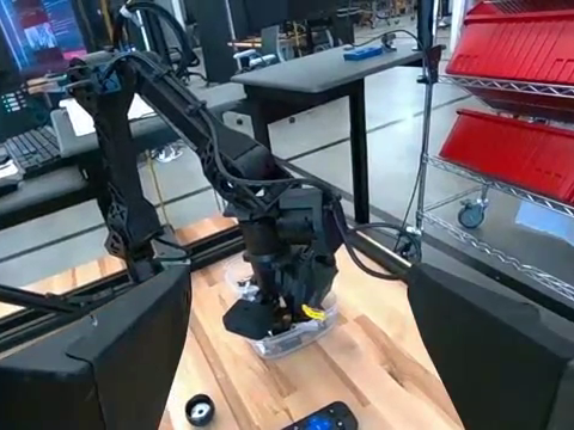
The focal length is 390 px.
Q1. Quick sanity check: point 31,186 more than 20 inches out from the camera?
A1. Yes.

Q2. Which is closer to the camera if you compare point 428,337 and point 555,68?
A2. Point 428,337.

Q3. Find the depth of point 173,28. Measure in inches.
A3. Around 47.8 inches.

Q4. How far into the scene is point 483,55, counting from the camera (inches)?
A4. Around 52.5 inches.

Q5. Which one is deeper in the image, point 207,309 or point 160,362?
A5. Point 207,309.

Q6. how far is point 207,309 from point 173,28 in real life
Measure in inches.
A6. Around 38.5 inches.

